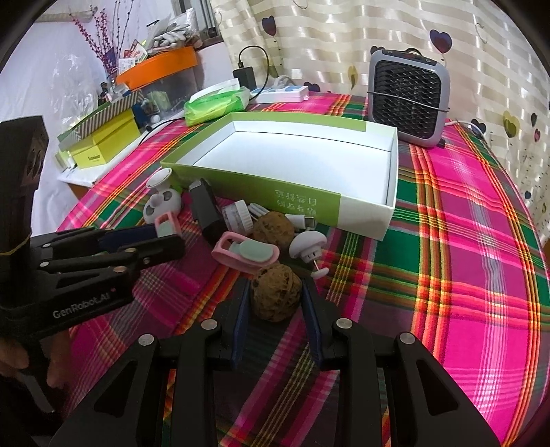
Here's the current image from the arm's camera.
Q1. Would you say the white mushroom-shaped plug at (308, 244) or the small white jar at (237, 215) is farther from the camera?
a: the small white jar
b: the white mushroom-shaped plug
A1. a

Q2. Where along the depth axis is the pink clip at (167, 224), counting from the camera?
a: 25.7 centimeters
b: 16.1 centimeters
A2. b

Q3. Which of the two, the open green-and-white box at (296, 203) or the brown ball at (275, 296), is further from the camera?
a: the brown ball
b: the open green-and-white box
A3. b

Q4. By what amount is the spot at (242, 180) deeper than the spot at (345, 203)?
a: 1.6 centimeters
b: 6.8 centimeters
c: 3.3 centimeters
d: 14.1 centimeters
A4. c

Q5. In terms of distance from the camera, by what margin does the spot at (227, 73) exceed the spot at (334, 170)?
a: 15.7 centimeters
b: 33.2 centimeters
A5. b

